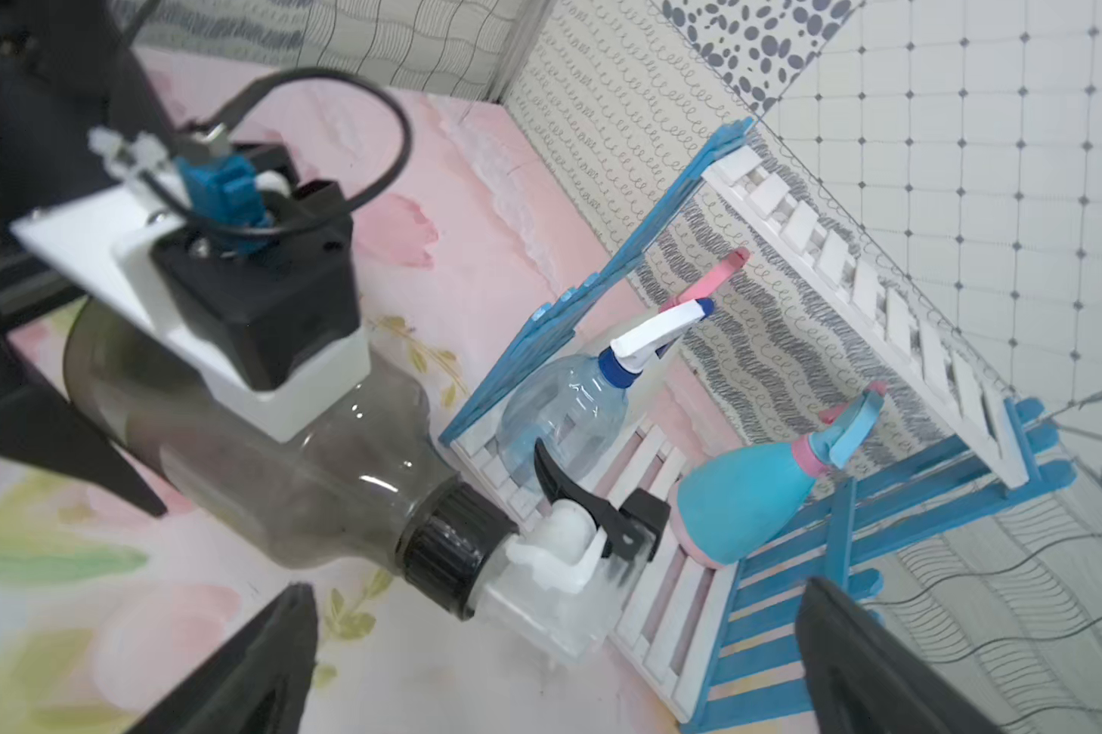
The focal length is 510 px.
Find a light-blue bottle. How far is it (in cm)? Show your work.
Pixel: (742, 494)
Edge pixels: (678, 538), (878, 416)
Span in pixels = √((878 - 678)² + (538 - 416)²) = 234 px
True span ≈ 19.9 cm
Depth = focal length · true span / span in pixels = 510 · 19.9 / 234 = 43.4 cm
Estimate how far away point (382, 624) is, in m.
0.34
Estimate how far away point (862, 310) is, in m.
0.33
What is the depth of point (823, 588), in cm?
8.9
